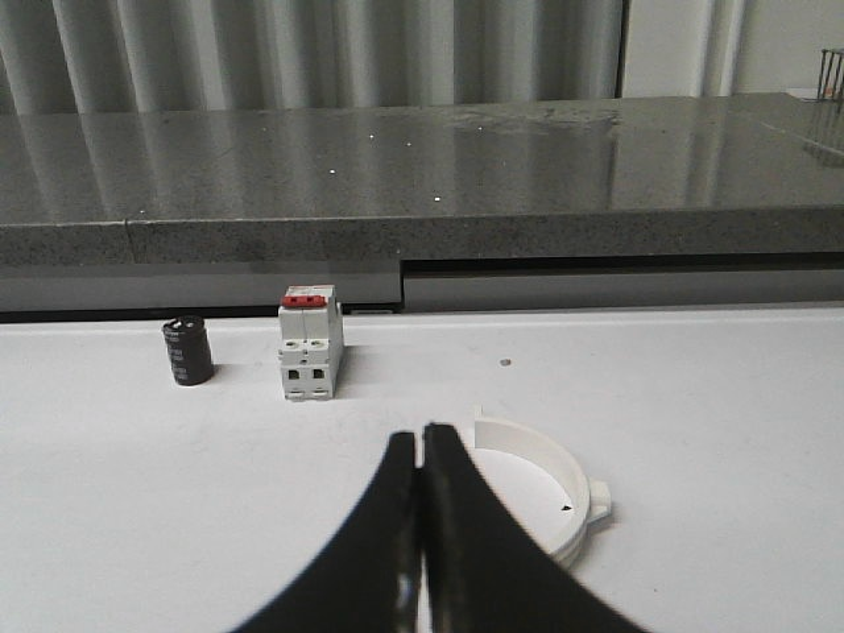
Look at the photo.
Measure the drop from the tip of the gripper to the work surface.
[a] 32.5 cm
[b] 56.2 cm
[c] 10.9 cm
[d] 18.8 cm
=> d
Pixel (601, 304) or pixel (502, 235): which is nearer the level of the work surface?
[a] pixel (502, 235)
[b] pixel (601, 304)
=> b
